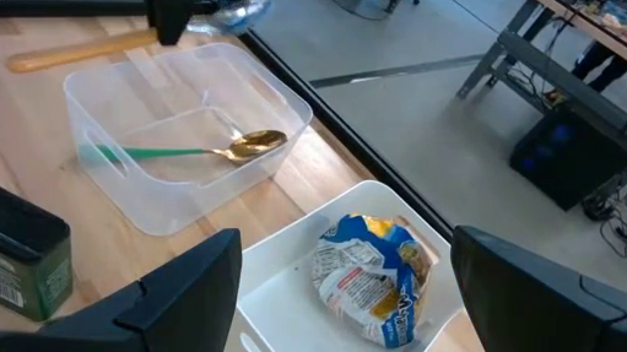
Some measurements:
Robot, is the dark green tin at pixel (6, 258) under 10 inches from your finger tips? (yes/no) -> yes
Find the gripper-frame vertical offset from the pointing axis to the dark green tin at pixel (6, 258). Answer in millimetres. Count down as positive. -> 62
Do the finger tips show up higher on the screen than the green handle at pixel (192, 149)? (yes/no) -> no
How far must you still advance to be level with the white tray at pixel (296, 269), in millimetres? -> 226
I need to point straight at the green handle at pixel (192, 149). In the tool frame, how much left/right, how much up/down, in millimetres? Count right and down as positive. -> [-147, 62]
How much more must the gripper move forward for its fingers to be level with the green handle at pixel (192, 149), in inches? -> 12.6
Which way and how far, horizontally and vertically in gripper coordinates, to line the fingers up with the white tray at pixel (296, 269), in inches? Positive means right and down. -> [-1.2, 6.0]
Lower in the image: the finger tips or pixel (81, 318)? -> pixel (81, 318)
